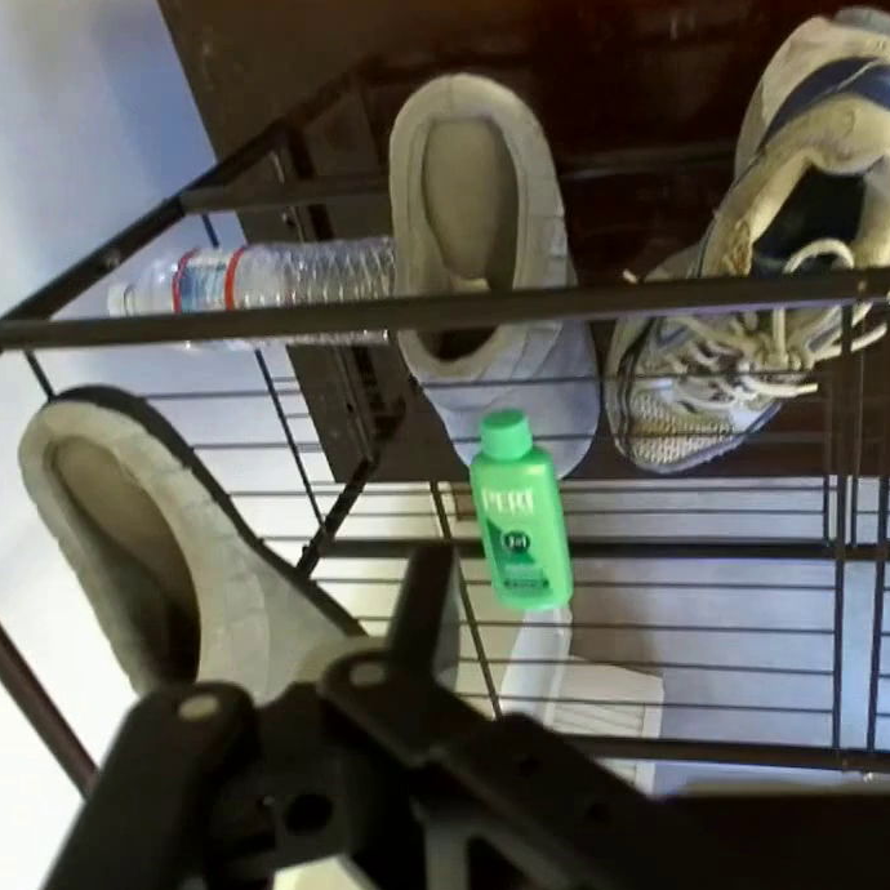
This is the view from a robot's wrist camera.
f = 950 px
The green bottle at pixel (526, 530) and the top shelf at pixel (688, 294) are 13.0 cm apart.
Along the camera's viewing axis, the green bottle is 42.7 cm out.
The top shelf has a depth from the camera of 36.7 cm.
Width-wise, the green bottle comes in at 3.9 cm.
